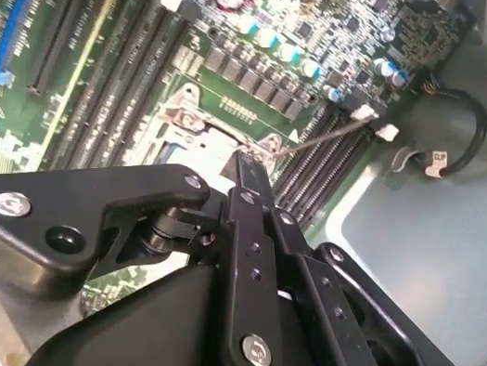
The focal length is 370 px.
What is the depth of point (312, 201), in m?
0.236
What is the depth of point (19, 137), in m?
0.193
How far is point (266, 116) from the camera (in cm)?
20.8
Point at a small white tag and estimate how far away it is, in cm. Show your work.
Position in the image: (439, 156)
Endpoints: (432, 176), (442, 151)
Span in pixels = √((442 − 432)² + (176 − 151)²) = 27 px
Actual span ≈ 1.3 cm
Depth = focal length × actual span ÷ span in pixels = 370 × 1.3 ÷ 27 = 17.8 cm
